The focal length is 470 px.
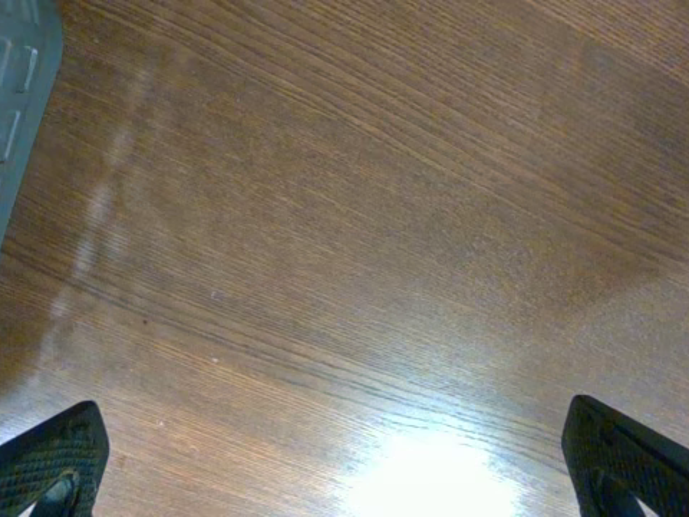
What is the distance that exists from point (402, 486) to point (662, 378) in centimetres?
20.1

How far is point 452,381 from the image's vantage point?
32.3cm

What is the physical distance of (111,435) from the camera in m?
0.323

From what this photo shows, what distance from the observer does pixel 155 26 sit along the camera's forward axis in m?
0.260

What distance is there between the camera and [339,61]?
0.269 metres

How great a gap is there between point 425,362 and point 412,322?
3.1cm

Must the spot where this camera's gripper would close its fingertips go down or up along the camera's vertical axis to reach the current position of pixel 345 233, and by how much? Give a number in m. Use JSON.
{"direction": "up", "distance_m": 0.050}

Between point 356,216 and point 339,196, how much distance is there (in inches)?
0.65

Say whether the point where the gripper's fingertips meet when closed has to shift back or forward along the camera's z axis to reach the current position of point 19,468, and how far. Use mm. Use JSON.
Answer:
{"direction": "back", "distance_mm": 26}

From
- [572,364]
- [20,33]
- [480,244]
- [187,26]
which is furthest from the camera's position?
[572,364]

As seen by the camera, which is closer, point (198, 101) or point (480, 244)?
point (198, 101)

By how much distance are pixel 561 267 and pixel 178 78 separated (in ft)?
0.871

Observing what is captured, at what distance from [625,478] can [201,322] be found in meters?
0.268

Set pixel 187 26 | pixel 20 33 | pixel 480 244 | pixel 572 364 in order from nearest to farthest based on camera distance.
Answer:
pixel 20 33 → pixel 187 26 → pixel 480 244 → pixel 572 364

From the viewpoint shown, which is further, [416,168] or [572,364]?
[572,364]

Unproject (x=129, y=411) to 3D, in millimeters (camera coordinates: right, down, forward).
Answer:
(-149, 106, 319)

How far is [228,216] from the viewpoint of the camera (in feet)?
0.946

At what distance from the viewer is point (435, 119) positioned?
28.0 centimetres

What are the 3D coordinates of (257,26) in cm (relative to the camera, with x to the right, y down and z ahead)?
(-4.9, -13.1, 26.3)

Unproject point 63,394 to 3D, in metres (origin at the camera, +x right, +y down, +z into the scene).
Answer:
(-0.192, 0.093, 0.314)

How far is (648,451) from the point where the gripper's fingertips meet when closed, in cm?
5.5

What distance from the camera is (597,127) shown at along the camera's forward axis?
0.934 ft

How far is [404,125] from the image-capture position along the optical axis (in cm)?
28.0

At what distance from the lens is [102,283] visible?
296 mm

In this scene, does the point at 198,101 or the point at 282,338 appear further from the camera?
the point at 282,338

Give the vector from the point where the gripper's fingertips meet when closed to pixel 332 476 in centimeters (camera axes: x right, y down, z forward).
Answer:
(-0.7, 12.5, 24.4)

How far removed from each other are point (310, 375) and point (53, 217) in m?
0.192
